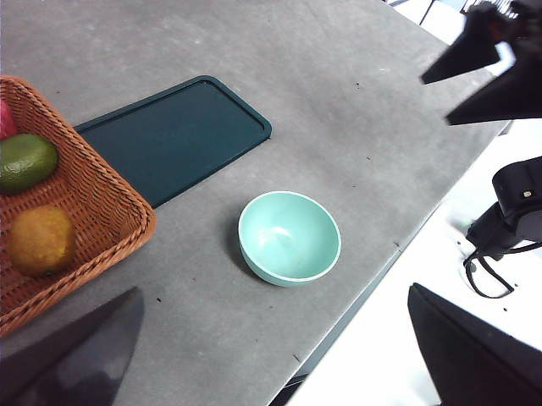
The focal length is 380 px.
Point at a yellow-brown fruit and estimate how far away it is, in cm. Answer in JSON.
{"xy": [40, 239], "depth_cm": 36.2}
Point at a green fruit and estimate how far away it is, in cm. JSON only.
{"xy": [25, 162], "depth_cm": 40.7}
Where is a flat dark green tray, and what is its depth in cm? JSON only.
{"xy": [174, 135], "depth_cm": 55.0}
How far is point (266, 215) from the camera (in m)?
0.473
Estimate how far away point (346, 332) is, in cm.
44.3
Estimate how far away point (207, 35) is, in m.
0.724
